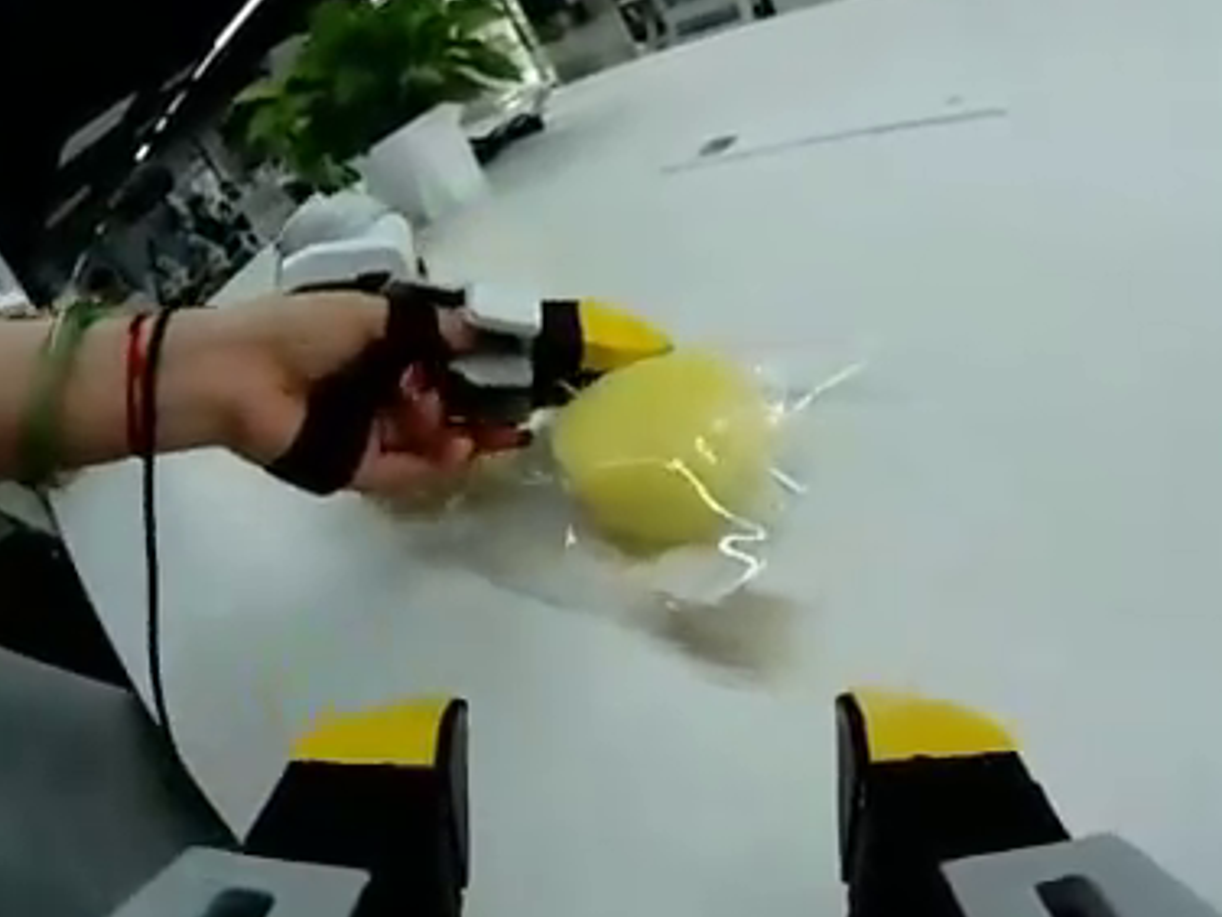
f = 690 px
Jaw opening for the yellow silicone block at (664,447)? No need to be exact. ~3 in
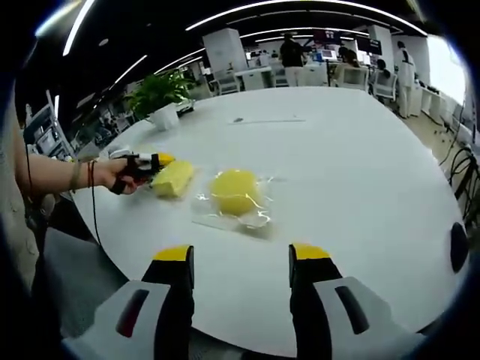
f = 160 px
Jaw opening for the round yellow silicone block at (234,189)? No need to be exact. ~3 in
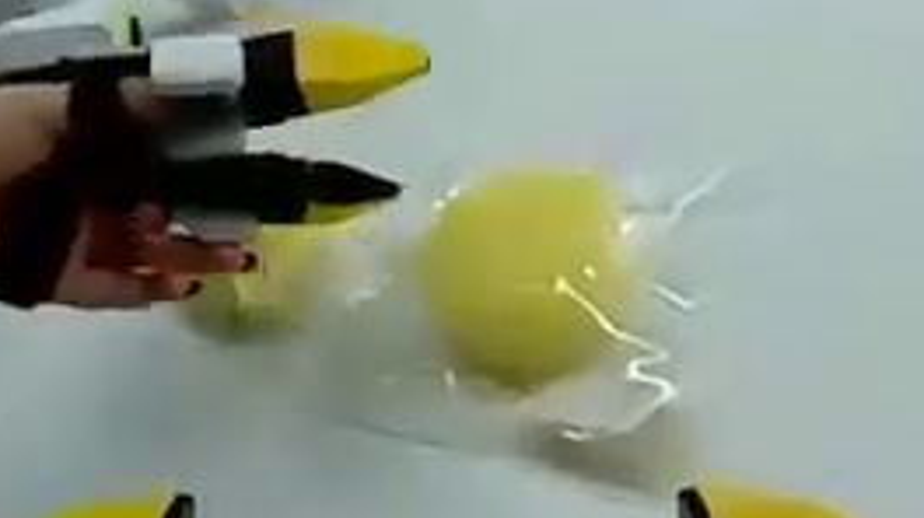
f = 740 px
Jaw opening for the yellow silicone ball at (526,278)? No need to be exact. ~3 in
